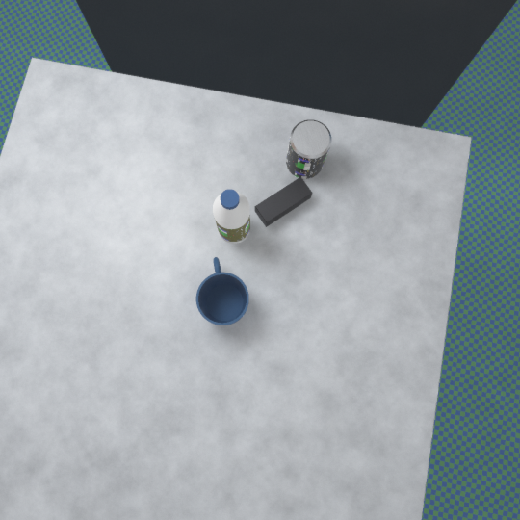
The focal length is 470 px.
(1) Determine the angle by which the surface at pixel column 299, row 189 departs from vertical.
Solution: 90 degrees
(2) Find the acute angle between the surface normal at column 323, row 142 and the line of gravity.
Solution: 1 degree
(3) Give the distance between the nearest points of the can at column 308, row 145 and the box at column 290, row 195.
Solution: 0.7 cm
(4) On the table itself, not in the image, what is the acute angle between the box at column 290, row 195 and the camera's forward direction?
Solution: 52 degrees
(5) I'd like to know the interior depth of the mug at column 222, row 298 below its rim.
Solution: 7.1 cm
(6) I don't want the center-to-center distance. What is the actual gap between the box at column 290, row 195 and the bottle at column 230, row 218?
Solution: 2.1 cm
